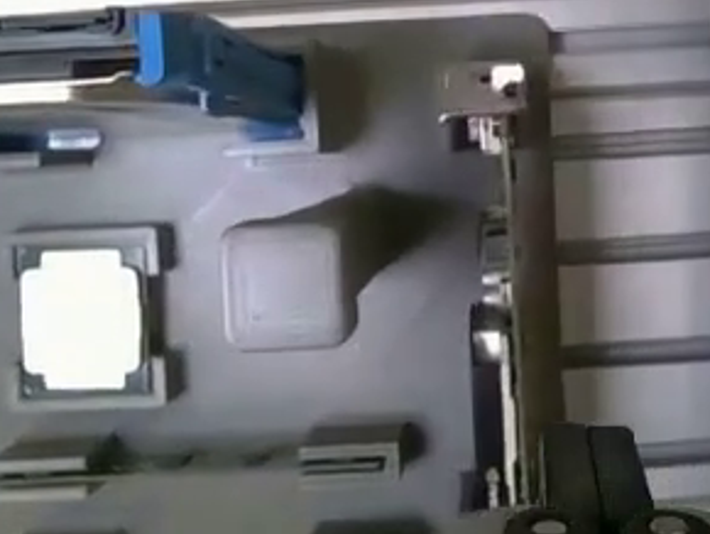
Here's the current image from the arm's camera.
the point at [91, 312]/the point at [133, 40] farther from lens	the point at [91, 312]
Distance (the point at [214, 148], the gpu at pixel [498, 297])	0.134 m
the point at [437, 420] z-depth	0.368 m
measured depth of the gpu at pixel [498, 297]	0.288 m
